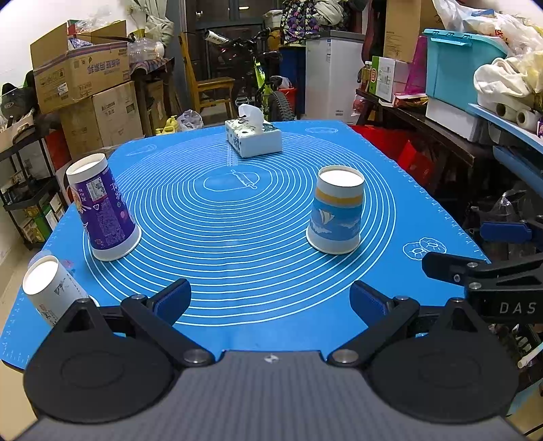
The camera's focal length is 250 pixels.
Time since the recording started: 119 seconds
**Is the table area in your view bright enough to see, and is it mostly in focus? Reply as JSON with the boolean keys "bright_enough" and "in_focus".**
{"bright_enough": true, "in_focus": true}

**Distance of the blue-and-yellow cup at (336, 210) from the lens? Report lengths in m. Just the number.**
0.254

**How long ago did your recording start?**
119 seconds ago

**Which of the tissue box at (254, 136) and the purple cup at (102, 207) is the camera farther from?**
tissue box

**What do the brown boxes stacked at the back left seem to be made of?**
They seem to be made of cardboard.

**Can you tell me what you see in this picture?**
A few paper cups and a tissue box sit on a table with a blue patterned cover, in a cluttered room with boxes, shelves and a bicycle behind it.

